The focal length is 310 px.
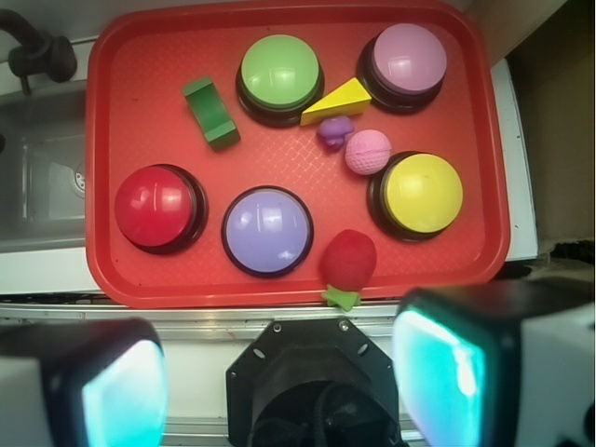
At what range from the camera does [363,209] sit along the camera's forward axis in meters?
0.301

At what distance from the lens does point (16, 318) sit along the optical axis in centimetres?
29.5

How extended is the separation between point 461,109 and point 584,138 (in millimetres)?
119

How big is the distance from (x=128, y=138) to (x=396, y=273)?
0.300m

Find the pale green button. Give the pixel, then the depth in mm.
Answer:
(280, 71), 275 mm

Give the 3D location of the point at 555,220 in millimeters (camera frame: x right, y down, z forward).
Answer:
(284, -8, 298)

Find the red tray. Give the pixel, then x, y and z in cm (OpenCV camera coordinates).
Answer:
(141,112), at (-14.6, -11.9, 30.9)

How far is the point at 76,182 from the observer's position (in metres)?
0.307

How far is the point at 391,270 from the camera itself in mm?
298

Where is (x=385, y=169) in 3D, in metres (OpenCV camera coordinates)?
(0.094, -0.053, 0.281)

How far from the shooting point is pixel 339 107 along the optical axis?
281 mm

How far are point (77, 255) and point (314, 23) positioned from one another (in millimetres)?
344

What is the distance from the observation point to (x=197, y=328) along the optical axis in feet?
0.957

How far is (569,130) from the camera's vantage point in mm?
276

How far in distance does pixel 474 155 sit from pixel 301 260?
0.211 metres

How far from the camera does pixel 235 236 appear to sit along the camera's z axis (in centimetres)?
26.9
